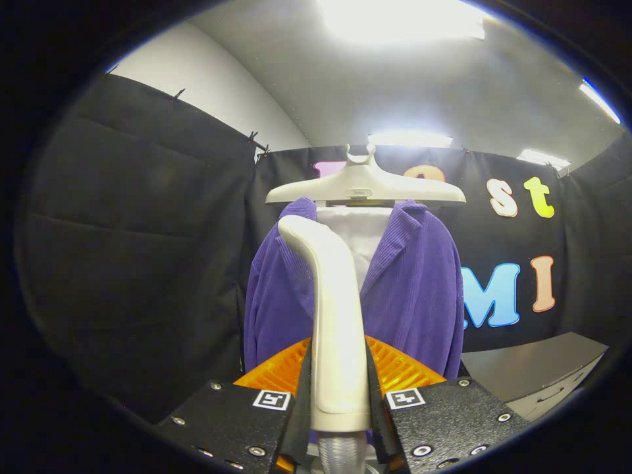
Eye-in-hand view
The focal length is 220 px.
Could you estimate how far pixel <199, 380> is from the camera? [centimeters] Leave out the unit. 58.4
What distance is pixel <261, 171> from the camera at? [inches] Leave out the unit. 45.6
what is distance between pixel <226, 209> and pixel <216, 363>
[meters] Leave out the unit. 0.792
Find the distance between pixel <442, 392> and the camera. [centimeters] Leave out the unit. 4.8
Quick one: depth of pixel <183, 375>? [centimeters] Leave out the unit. 54.4
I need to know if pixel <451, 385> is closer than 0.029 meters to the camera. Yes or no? No.
